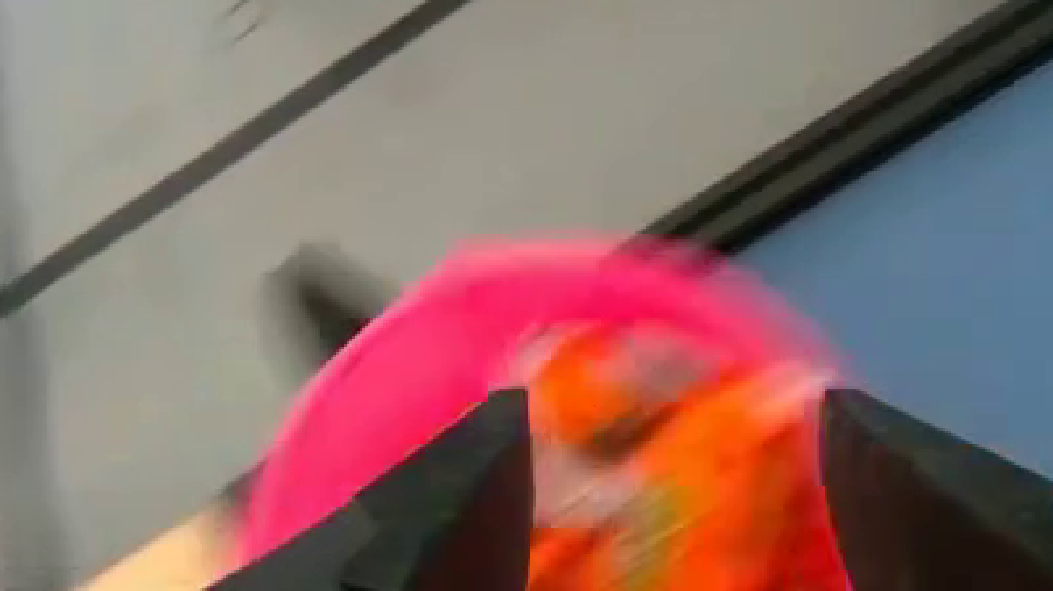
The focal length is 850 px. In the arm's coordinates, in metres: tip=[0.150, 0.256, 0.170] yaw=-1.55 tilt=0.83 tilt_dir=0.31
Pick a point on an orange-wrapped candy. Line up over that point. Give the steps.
Orange-wrapped candy: at (660, 524)
Going straight down, the gripper lands at: (753, 529)
Error right in the picture ≈ -0.019 m
Error up in the picture ≈ 0.002 m
Picture right, in the arm's axes = (cos(yaw), sin(yaw)) = (cos(-1.55), sin(-1.55)) = (0.021, -1.000)
Picture up, in the arm's axes = (-sin(yaw), cos(yaw)) = (1.000, 0.021)
Move = error right * picture right + error up * picture up = -0.019 * (0.021, -1.000) + 0.002 * (1.000, 0.021) = (0.002, 0.019) m
New position = tip + move = (0.150, 0.256) + (0.002, 0.019) = (0.152, 0.275) m
Distance to move = sqrt(0.002^2 + 0.019^2) = 0.019 m
Lined up before the move (within 0.02 m)? 0.019 < 0.02, so yes
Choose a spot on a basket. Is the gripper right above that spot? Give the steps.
Basket: at (371, 376)
Going straight down, the gripper lands at: (753, 529)
Error right in the picture ≈ -0.090 m
Error up in the picture ≈ 0.041 m
Picture right, in the arm's axes = (cos(yaw), sin(yaw)) = (cos(-1.55), sin(-1.55)) = (0.021, -1.000)
Picture up, in the arm's axes = (-sin(yaw), cos(yaw)) = (1.000, 0.021)
Move = error right * picture right + error up * picture up = -0.090 * (0.021, -1.000) + 0.041 * (1.000, 0.021) = (0.039, 0.091) m
New position = tip + move = (0.150, 0.256) + (0.039, 0.091) = (0.189, 0.347) m
Distance to move = sqrt(0.039^2 + 0.091^2) = 0.099 m
Lined up (within 0.02 m)? 0.099 >= 0.02, so no
